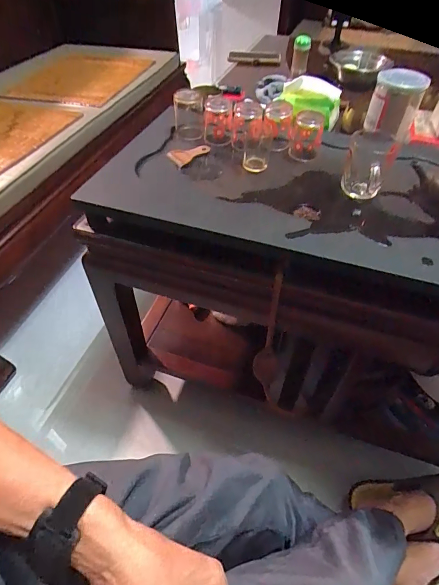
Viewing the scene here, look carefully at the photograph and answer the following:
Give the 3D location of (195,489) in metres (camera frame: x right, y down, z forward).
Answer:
(-0.028, 0.236, 0.428)

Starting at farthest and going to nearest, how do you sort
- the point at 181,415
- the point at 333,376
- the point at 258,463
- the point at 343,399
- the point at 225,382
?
the point at 181,415
the point at 225,382
the point at 343,399
the point at 333,376
the point at 258,463

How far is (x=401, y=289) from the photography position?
450 mm

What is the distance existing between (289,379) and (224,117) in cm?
48.6

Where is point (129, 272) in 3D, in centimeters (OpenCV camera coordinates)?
(-15.1, -3.4, 59.9)

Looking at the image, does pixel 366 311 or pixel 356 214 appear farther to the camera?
pixel 356 214

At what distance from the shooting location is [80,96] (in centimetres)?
107.3

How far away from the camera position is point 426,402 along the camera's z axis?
0.794m

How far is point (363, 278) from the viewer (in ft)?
1.505

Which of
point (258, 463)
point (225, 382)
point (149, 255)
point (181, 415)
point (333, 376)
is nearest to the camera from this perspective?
point (258, 463)

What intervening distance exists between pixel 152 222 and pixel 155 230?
1.3 centimetres

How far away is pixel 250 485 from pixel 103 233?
0.410m

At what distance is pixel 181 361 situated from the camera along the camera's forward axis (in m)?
0.847

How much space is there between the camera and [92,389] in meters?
0.980

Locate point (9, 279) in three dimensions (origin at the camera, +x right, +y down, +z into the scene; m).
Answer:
(-0.529, -0.033, 0.898)

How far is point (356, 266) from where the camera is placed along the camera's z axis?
17.60 inches

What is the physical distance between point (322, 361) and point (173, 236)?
1.065 feet

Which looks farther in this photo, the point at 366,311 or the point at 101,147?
the point at 101,147

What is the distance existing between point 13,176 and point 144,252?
20.73 inches

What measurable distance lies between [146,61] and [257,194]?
3.399 feet

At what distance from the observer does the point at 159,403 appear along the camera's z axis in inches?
37.27

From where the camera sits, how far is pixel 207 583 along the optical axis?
27.2 cm

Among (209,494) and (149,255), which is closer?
(209,494)
